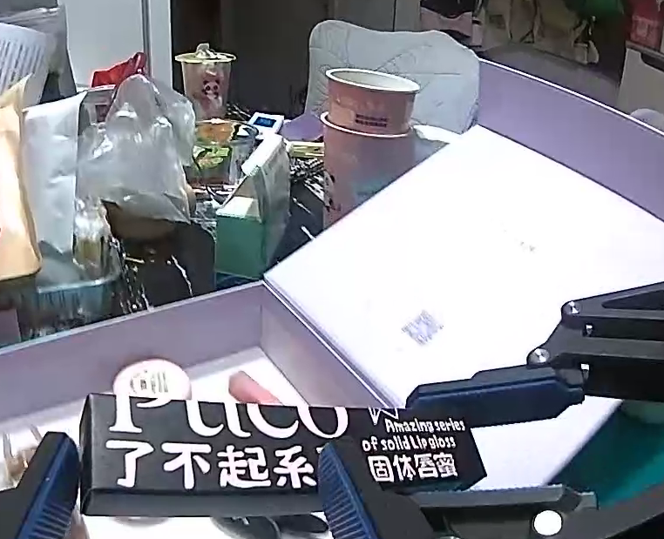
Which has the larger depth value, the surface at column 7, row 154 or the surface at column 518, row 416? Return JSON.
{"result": "surface at column 7, row 154"}

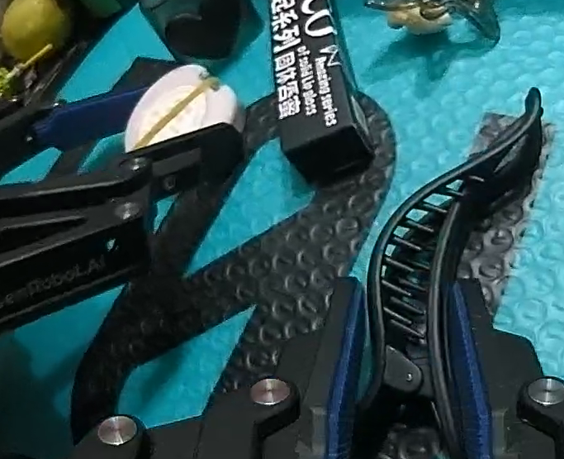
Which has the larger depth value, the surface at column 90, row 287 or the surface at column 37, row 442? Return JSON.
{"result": "surface at column 37, row 442"}

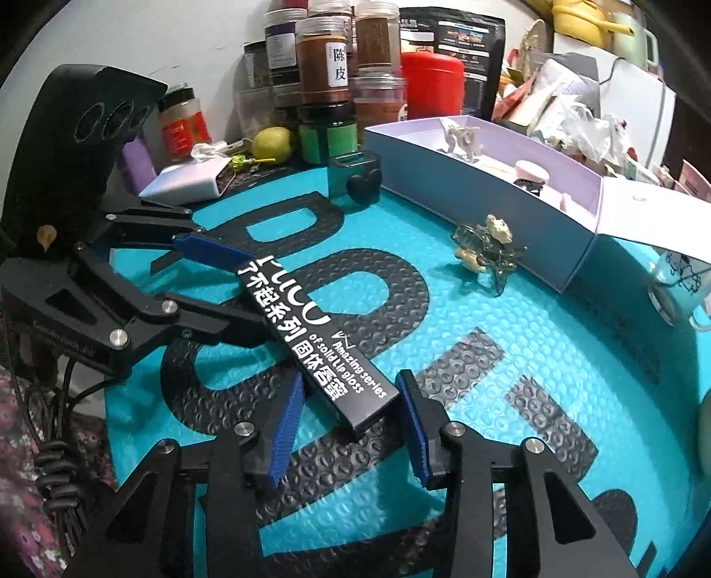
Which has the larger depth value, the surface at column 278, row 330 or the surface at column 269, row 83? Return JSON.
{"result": "surface at column 269, row 83"}

